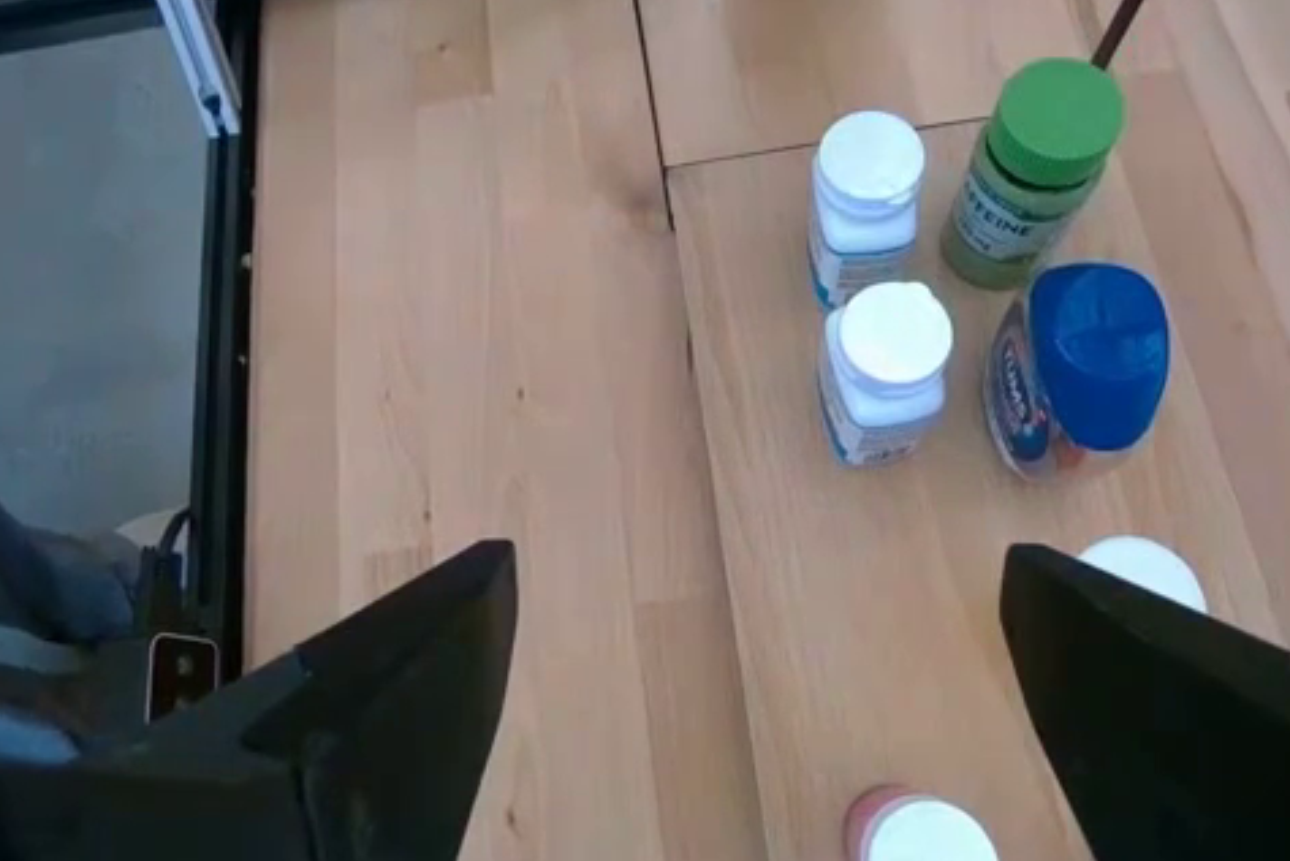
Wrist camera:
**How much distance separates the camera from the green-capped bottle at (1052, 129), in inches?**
~12.4 inches

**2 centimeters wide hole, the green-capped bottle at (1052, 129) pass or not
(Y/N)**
N

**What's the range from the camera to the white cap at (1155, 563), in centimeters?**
~29.2 centimeters

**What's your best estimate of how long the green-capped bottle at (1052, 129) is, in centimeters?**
~10.0 centimeters

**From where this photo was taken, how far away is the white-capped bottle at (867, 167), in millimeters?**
~329 millimeters

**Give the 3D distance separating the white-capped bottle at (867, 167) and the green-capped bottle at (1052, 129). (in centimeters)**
~6.6 centimeters

